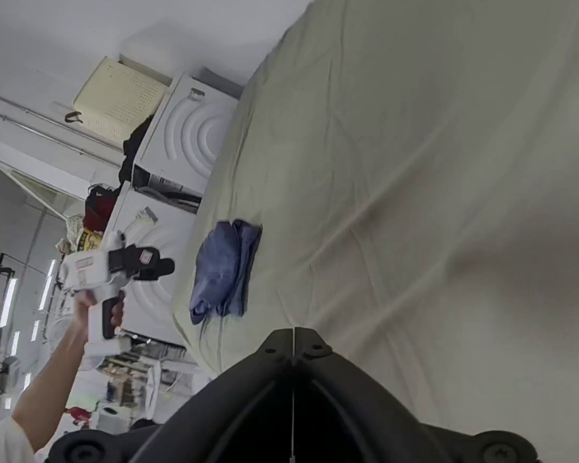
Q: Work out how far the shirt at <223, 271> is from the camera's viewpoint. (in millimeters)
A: 504
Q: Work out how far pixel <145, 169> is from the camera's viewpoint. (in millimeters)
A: 1190
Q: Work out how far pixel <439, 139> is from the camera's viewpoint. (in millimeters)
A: 218
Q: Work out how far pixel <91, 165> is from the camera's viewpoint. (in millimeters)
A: 1811
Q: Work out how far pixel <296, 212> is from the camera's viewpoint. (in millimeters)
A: 408
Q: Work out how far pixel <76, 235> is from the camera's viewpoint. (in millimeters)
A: 1254
